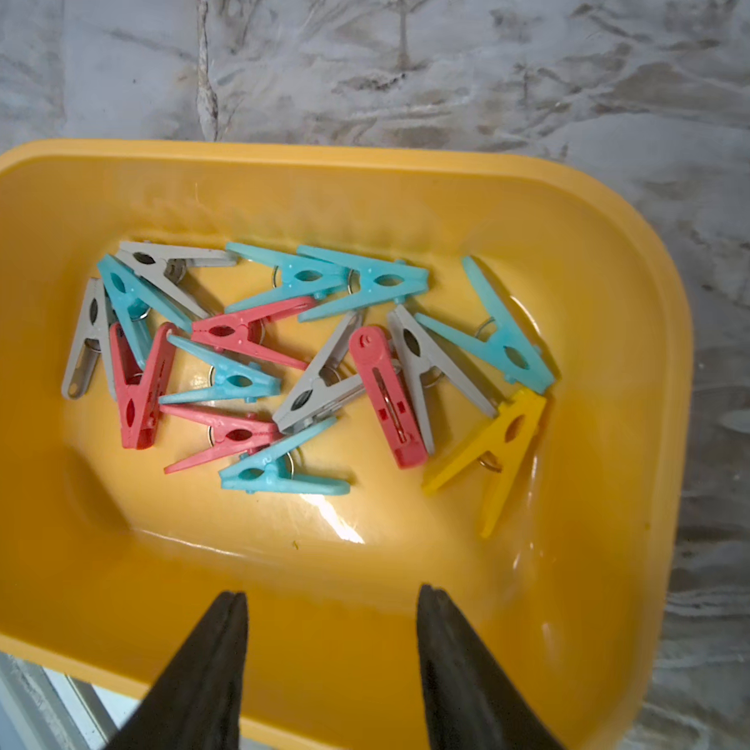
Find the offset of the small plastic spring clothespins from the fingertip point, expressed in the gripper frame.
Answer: left by 44 millimeters / up by 19 millimeters / forward by 108 millimeters
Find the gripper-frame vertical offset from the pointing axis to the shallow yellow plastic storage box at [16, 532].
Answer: down by 45 millimeters
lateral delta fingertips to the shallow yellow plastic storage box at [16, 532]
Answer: left by 133 millimeters
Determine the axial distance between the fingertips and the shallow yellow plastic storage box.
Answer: around 65 millimeters
